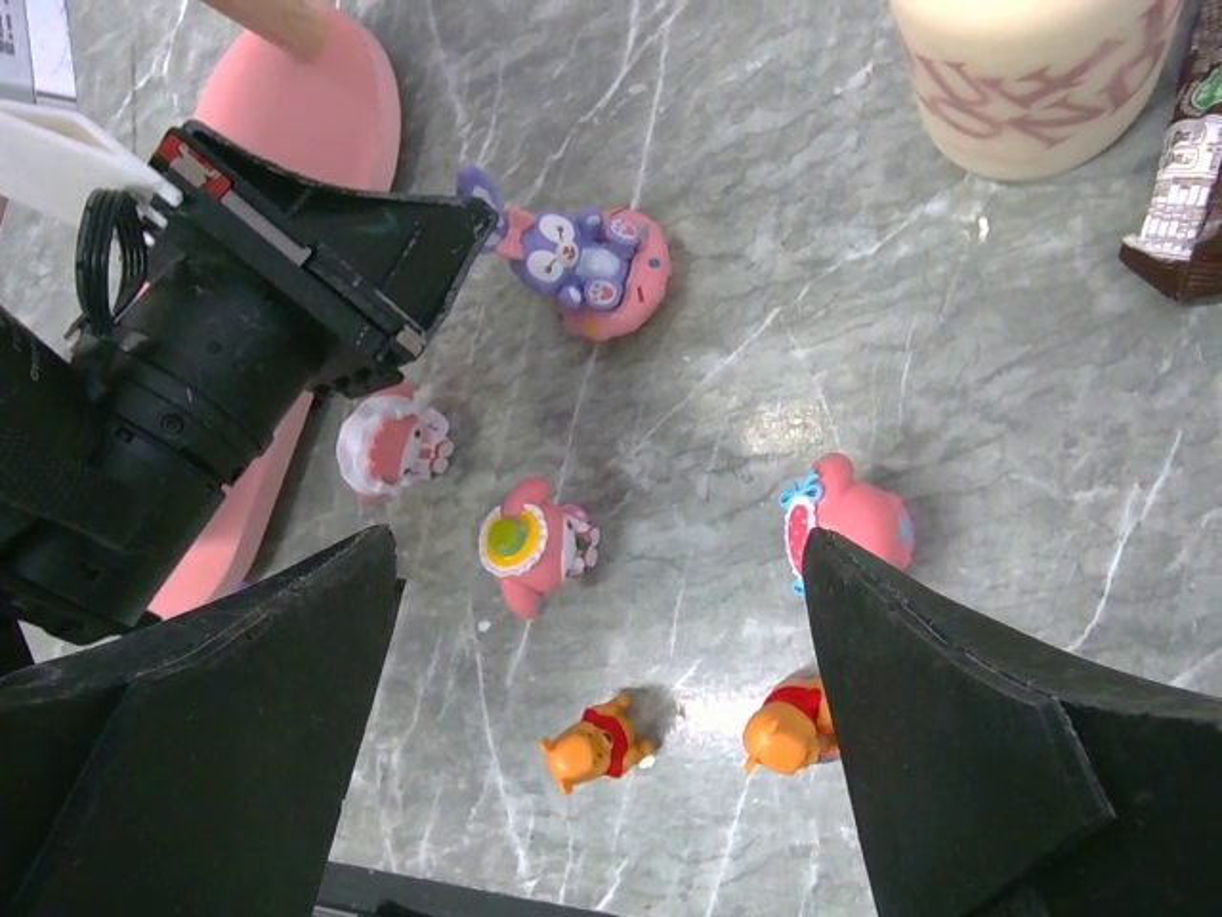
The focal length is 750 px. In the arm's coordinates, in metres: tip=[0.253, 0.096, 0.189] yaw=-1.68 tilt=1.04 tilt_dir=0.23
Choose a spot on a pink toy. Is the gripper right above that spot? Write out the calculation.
Pink toy: at (829, 497)
Going straight down, the gripper lands at: (799, 532)
Gap right in the picture ≈ 0.012 m
Gap up in the picture ≈ 0.012 m
Picture right, in the arm's axes = (cos(yaw), sin(yaw)) = (cos(-1.68), sin(-1.68)) = (-0.109, -0.994)
Picture up, in the arm's axes = (-sin(yaw), cos(yaw)) = (0.994, -0.109)
Move = gap right × picture right + gap up × picture up = 0.012 × (-0.109, -0.994) + 0.012 × (0.994, -0.109) = (0.011, -0.013) m
Target = tip + move = (0.253, 0.096) + (0.011, -0.013) = (0.264, 0.083) m
Distance to move = √(0.011² + (-0.013)²) = 0.017 m
Lined up (within 0.02 m)? 0.017 < 0.02, so yes
